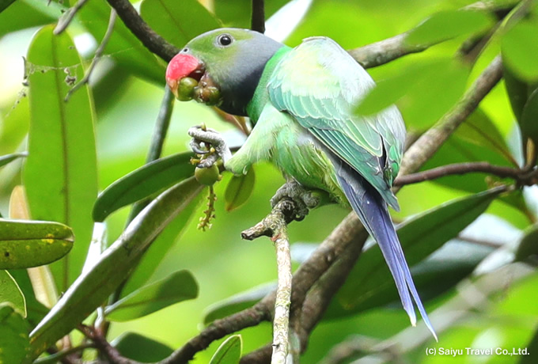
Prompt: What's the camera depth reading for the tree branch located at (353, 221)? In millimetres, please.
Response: 808 mm

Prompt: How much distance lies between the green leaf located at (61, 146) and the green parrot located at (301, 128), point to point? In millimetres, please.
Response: 190 mm

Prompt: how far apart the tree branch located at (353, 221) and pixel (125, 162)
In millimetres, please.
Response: 353 mm

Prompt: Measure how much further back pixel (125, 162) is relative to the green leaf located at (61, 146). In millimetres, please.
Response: 317 mm

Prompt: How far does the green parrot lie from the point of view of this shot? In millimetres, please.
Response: 739 mm

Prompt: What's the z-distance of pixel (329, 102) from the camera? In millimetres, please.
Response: 732 mm

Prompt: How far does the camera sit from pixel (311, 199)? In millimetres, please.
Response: 743 mm

